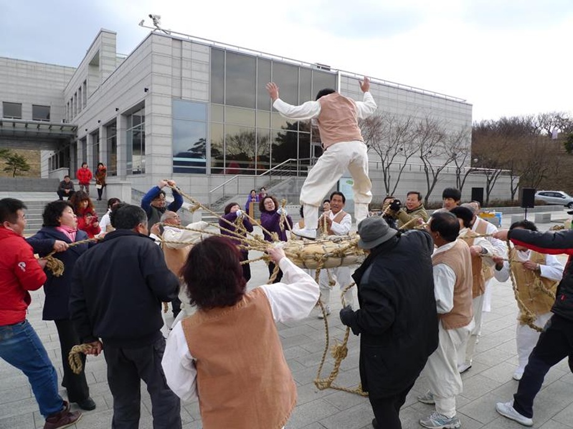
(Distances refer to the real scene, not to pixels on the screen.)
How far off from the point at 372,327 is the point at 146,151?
54.8ft

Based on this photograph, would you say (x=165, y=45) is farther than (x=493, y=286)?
Yes

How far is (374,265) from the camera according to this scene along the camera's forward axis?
7.81 feet

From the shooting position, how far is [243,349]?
5.65 feet

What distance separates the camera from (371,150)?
2320cm

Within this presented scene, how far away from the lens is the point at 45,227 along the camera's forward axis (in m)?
3.19

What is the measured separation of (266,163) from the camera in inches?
785

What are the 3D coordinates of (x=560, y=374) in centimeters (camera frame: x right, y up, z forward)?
(280, -164, 386)

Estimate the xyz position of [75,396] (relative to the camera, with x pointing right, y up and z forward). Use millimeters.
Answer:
(-1766, -1531, 3162)

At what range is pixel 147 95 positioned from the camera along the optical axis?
16953 mm

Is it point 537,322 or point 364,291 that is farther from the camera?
point 537,322

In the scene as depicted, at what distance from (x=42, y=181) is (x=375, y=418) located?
98.5 feet

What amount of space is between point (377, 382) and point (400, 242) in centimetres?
90

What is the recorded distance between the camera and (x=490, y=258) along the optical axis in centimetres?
360

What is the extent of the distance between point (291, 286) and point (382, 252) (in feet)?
2.42

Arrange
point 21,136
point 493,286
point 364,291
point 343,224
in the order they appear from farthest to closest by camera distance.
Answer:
point 21,136, point 493,286, point 343,224, point 364,291

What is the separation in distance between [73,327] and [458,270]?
10.6 feet

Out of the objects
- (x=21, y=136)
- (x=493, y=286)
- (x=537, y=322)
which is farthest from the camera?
(x=21, y=136)

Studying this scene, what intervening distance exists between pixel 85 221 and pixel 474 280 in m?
5.22

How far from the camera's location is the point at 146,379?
250cm

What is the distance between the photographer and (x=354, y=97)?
22844 mm

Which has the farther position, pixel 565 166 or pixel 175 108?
pixel 565 166

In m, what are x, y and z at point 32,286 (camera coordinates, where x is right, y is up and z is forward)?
(-1.83, -0.52, 2.73)
